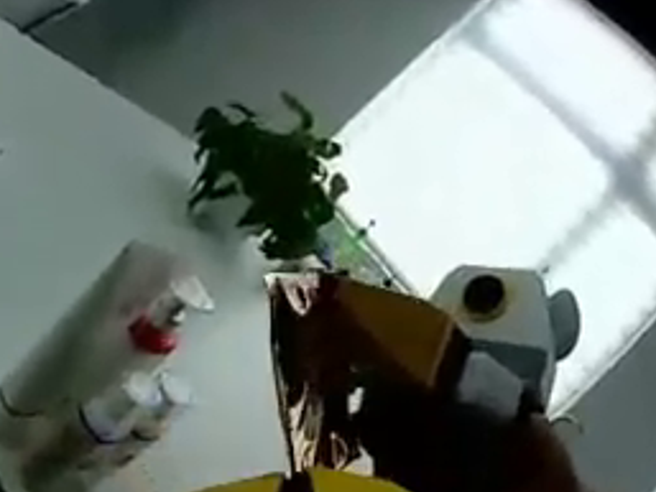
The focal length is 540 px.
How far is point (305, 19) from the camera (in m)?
2.912
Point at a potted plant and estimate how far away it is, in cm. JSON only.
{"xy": [259, 164], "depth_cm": 109.7}
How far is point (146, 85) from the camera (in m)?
3.140
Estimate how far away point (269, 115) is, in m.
2.875
